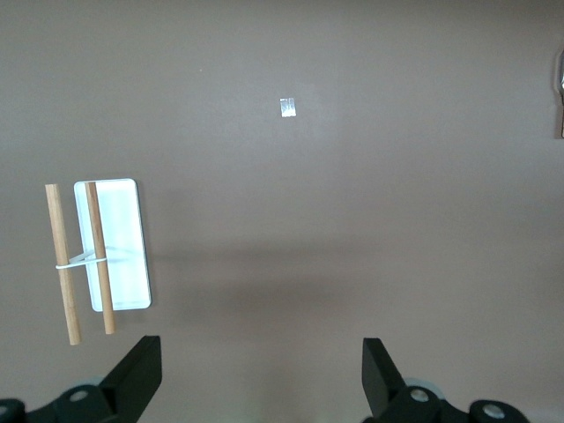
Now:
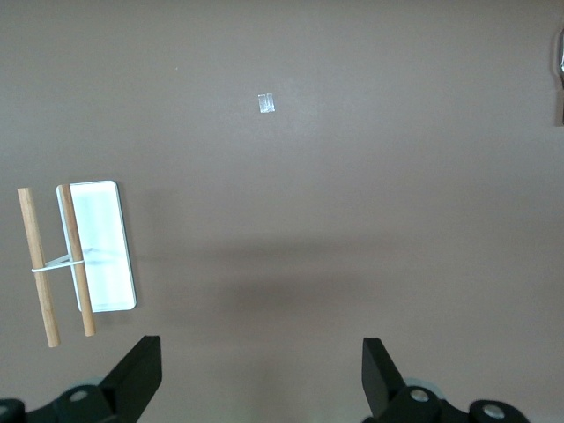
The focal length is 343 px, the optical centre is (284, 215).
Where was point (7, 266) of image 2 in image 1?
[19, 263]
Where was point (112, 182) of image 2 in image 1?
[131, 180]
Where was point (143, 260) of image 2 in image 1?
[160, 259]
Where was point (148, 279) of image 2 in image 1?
[164, 278]
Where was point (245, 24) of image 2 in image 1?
[270, 30]
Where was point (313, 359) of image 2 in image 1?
[325, 357]
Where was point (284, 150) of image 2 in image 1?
[303, 153]
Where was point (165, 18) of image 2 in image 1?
[191, 20]
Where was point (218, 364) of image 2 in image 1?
[231, 362]
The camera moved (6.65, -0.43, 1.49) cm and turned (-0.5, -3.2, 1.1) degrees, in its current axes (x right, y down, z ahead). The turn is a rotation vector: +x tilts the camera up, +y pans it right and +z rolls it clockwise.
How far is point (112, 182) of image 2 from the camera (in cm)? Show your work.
Match in image 1: (131, 180)
Lens distortion: small
Corrected for the turn = (131, 180) rotated by (0.5, 3.2, -1.1) degrees = (153, 181)
Disparity in x = 153 - 112 = 41 px
Pixels from centre = 153 - 284 = -131 px
Depth = (focal length × move right - pixels from centre × move ahead) / disparity = (343 × 6.65 - (-131) × 1.49) / 41 = (2280.95 - (-195.19)) / 41 = 2476.14 / 41 = 60.4 cm
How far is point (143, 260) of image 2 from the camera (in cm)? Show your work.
Match in image 1: (160, 259)
Lens distortion: small
Corrected for the turn = (160, 259) rotated by (0.5, 3.2, -1.1) degrees = (182, 257)
Disparity in x = 182 - 143 = 39 px
Pixels from centre = 182 - 284 = -102 px
Depth = (focal length × move right - pixels from centre × move ahead) / disparity = (343 × 6.65 - (-102) × 1.49) / 39 = (2280.95 - (-151.98)) / 39 = 2432.93 / 39 = 62.4 cm
